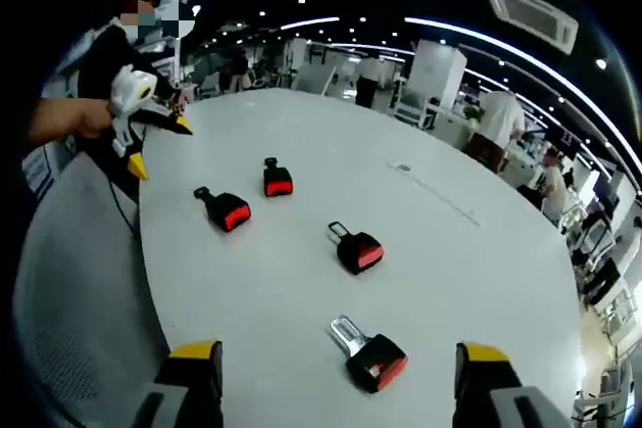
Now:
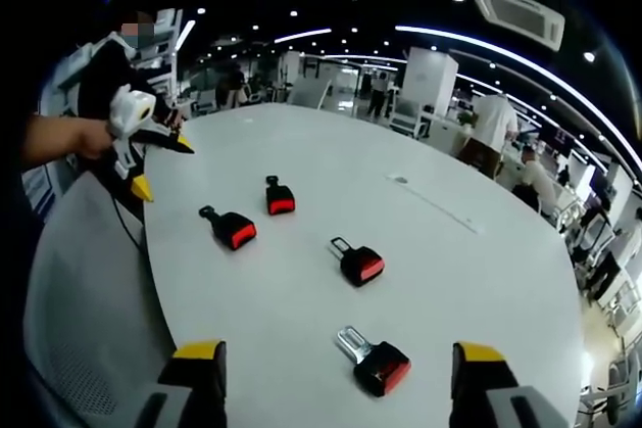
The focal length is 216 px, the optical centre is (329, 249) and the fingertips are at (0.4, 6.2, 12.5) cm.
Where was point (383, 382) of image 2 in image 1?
[377, 378]
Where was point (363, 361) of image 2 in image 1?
[357, 354]
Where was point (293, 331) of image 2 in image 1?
[286, 320]
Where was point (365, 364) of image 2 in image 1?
[358, 357]
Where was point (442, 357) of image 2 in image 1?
[442, 354]
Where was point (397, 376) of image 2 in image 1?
[392, 372]
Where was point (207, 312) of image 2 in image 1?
[199, 297]
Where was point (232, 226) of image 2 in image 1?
[226, 207]
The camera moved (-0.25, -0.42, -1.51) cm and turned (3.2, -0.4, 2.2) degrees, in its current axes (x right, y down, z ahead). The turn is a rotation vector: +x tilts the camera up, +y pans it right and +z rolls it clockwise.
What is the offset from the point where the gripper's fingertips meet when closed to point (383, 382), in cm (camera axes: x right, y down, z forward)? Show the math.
Same point in image 1: (377, 378)
Lens distortion: too large to triangulate
Depth ≈ 17.8 cm
Right of the camera ≈ 5.3 cm
Down from the camera ≈ 13.0 cm
From the fingertips = (right, down, depth) - fingertips = (5.3, 13.0, 17.8) - (0.4, 6.2, 12.5) = (4.9, 6.8, 5.3) cm
Between the fingers? no
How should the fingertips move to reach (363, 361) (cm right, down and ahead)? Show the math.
Same point in image 1: (357, 354)
Lens distortion: too large to triangulate
Depth ≈ 20.0 cm
Right of the camera ≈ 3.6 cm
Down from the camera ≈ 11.5 cm
From the fingertips = (right, down, depth) - fingertips = (3.6, 11.5, 20.0) - (0.4, 6.2, 12.5) = (3.2, 5.3, 7.5) cm
Between the fingers? no
